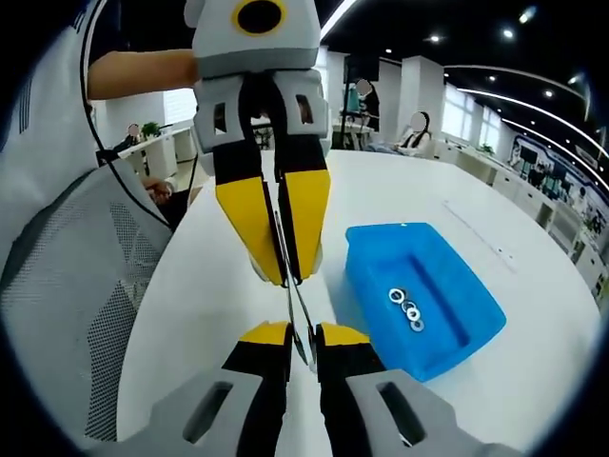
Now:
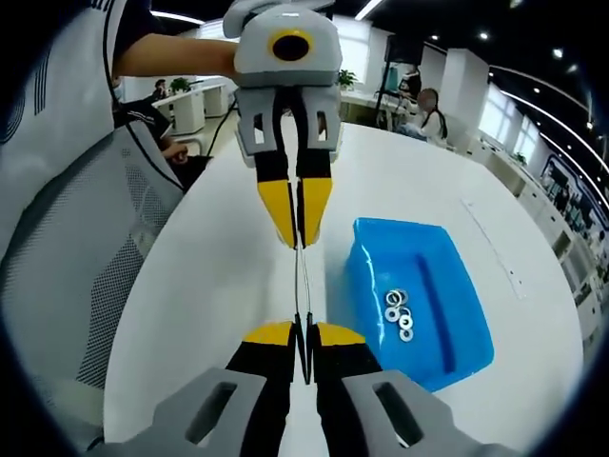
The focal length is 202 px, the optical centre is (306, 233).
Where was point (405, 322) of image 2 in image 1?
[413, 314]
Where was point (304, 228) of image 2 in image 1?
moved
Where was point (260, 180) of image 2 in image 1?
moved
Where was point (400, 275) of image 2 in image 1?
[397, 274]
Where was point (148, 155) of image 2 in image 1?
[132, 194]
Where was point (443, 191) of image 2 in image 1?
[420, 195]
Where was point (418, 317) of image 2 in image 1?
[423, 308]
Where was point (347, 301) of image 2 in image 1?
[354, 307]
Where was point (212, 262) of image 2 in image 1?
[213, 292]
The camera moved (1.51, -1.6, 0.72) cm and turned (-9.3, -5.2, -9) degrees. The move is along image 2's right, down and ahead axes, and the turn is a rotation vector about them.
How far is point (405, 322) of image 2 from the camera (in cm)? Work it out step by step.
In image 1: (413, 314)
Lens distortion: too large to triangulate
Depth by eye ≈ 17.0 cm
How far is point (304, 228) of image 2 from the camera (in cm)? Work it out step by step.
In image 1: it moved, so can't triangulate
Depth by eye ≈ 13.5 cm
